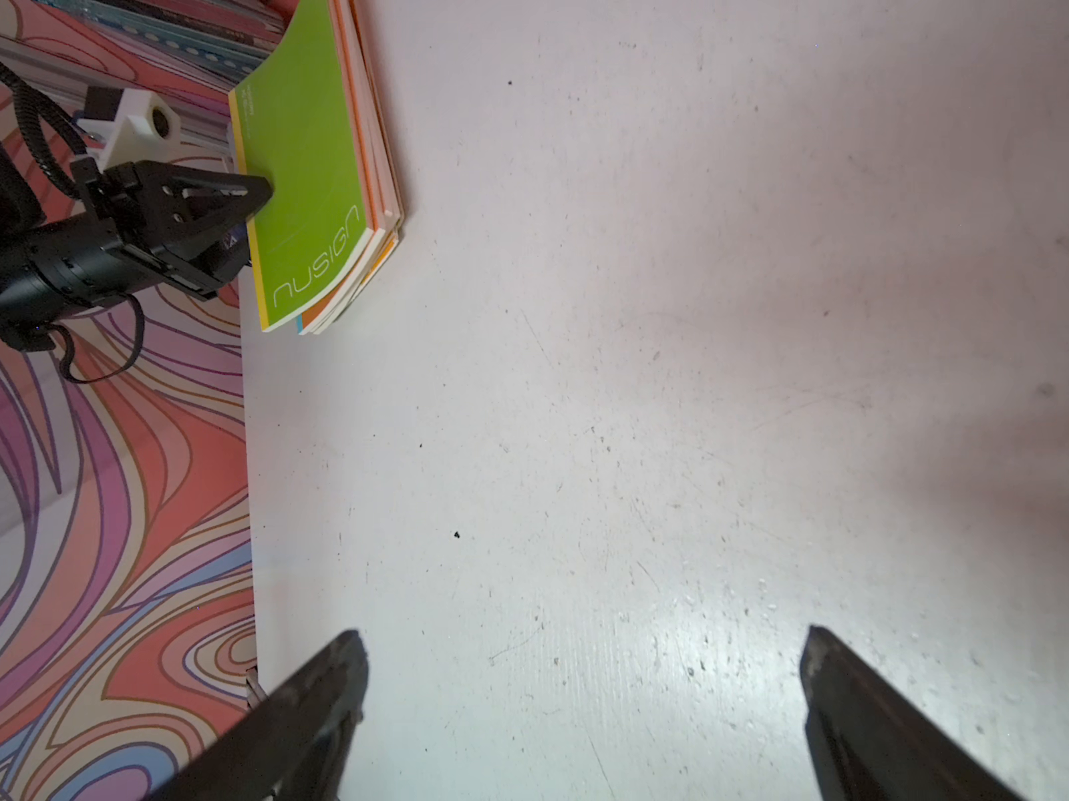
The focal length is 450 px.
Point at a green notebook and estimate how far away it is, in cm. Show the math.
Location: (293, 137)
Endpoints: (281, 41), (319, 297)
Size in the image = sqrt((319 - 281)^2 + (297 - 41)^2) = 259 px
Actual size: about 21.0 cm
Depth = focal length * actual size / size in the image = 450 * 21.0 / 259 = 36.5 cm
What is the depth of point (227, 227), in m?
0.35
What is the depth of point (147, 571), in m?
0.58
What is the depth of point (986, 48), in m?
0.11
